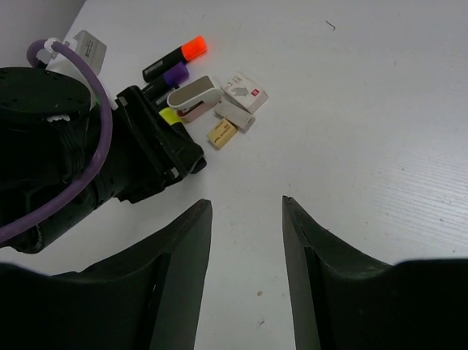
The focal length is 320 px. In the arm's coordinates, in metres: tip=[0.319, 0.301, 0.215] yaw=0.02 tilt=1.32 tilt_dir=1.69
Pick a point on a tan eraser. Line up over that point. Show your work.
Tan eraser: pixel (225, 130)
Where the gripper would land: (322, 258)
Error right in the picture ≈ -0.099 m
Error up in the picture ≈ 0.152 m
Picture right, in the arm's axes = (cos(yaw), sin(yaw)) = (cos(0.02), sin(0.02)) = (1.000, 0.020)
Picture up, in the arm's axes = (-sin(yaw), cos(yaw)) = (-0.020, 1.000)
Move = error right · picture right + error up · picture up = -0.099 · (1.000, 0.020) + 0.152 · (-0.020, 1.000) = (-0.102, 0.150) m
Goal = tip + move = (0.319, 0.301) + (-0.102, 0.150) = (0.217, 0.451) m
Length of the move = √((-0.102)² + 0.150²) = 0.181 m
Lined up already (within 0.02 m)? 0.181 ≥ 0.02, so no
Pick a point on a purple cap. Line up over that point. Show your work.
Purple cap: pixel (178, 74)
Where the gripper would land: (322, 258)
Error right in the picture ≈ -0.170 m
Error up in the picture ≈ 0.252 m
Picture right, in the arm's axes = (cos(yaw), sin(yaw)) = (cos(0.02), sin(0.02)) = (1.000, 0.020)
Picture up, in the arm's axes = (-sin(yaw), cos(yaw)) = (-0.020, 1.000)
Move = error right · picture right + error up · picture up = -0.170 · (1.000, 0.020) + 0.252 · (-0.020, 1.000) = (-0.175, 0.249) m
Goal = tip + move = (0.319, 0.301) + (-0.175, 0.249) = (0.144, 0.550) m
Length of the move = √((-0.175)² + 0.249²) = 0.304 m
Lined up already (within 0.02 m)? 0.304 ≥ 0.02, so no
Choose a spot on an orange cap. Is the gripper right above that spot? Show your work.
Orange cap: pixel (194, 48)
Where the gripper would land: (322, 258)
Error right in the picture ≈ -0.145 m
Error up in the picture ≈ 0.287 m
Picture right, in the arm's axes = (cos(yaw), sin(yaw)) = (cos(0.02), sin(0.02)) = (1.000, 0.020)
Picture up, in the arm's axes = (-sin(yaw), cos(yaw)) = (-0.020, 1.000)
Move = error right · picture right + error up · picture up = -0.145 · (1.000, 0.020) + 0.287 · (-0.020, 1.000) = (-0.151, 0.284) m
Goal = tip + move = (0.319, 0.301) + (-0.151, 0.284) = (0.168, 0.585) m
Length of the move = √((-0.151)² + 0.284²) = 0.322 m
Lined up (within 0.02 m)? 0.322 ≥ 0.02, so no
